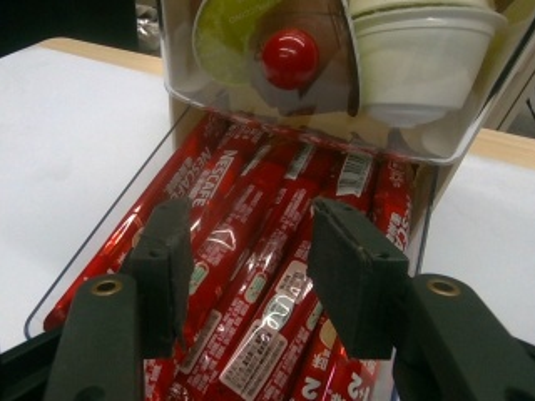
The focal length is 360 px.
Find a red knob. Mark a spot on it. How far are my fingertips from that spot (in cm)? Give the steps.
Where the fingertips would meet: at (247, 221), depth ≈ 11.2 cm
Red knob: at (291, 57), depth ≈ 10.7 cm
Forward = object depth - fingertip depth = 10.7 - 11.2 = -0.5 cm
Right of the fingertips ≈ 1.3 cm
Down from the fingertips ≈ -4.9 cm
Distance = √(forward² + right² + down²) = √((-0.5)² + 1.3² + (-4.9)²) = 5.1 cm
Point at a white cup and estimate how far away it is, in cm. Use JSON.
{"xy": [422, 62], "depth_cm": 11.8}
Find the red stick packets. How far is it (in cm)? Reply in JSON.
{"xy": [258, 251], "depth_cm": 15.4}
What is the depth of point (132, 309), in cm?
6.3
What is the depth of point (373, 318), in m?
0.07
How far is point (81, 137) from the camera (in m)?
0.32
